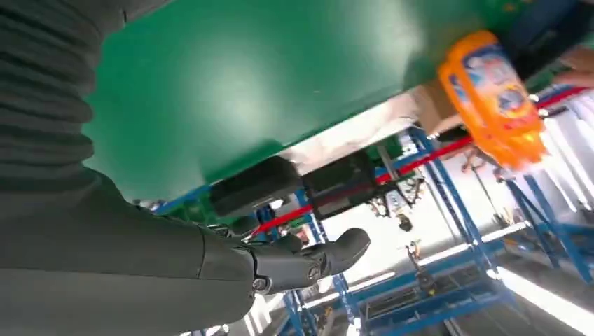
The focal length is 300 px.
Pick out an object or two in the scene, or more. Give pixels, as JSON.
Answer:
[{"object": "bottle", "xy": [493, 95]}]

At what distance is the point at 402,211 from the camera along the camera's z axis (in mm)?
3940

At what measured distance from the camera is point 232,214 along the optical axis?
937 mm

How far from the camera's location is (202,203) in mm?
2902

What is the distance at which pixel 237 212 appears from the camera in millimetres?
933

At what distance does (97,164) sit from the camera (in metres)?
0.47
